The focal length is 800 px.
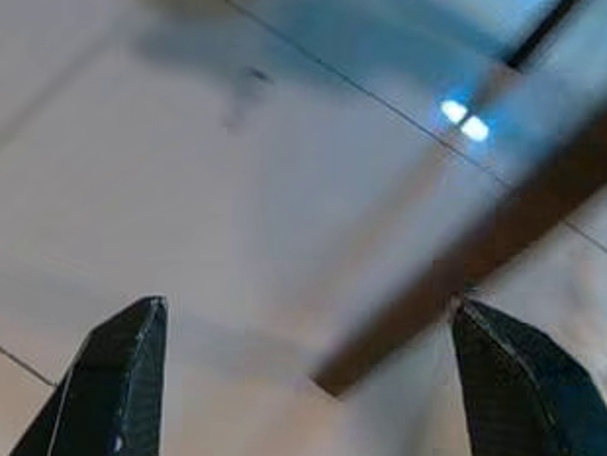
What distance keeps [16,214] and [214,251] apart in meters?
0.220

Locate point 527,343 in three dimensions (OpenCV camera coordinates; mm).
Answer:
(26, 13, 94)

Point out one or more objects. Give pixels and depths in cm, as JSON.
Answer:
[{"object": "dark wooden table leg", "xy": [557, 188], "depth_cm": 47.1}]

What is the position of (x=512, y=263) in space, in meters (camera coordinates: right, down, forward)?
(0.139, 0.024, 0.543)

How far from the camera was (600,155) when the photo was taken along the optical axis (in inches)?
17.02

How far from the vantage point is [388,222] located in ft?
3.164

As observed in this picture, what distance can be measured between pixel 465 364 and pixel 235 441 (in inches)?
28.70

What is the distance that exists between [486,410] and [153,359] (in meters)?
0.043

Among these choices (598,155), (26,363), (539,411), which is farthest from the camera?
(26,363)

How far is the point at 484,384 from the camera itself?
0.334 ft

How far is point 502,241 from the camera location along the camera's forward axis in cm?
53.4

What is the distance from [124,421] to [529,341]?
4.7cm

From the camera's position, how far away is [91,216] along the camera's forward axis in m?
0.864

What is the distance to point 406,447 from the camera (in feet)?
2.802

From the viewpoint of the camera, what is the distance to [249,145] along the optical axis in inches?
37.70

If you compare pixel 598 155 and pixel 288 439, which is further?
pixel 288 439

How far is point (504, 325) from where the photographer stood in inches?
3.87

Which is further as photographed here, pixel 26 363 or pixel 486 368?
pixel 26 363
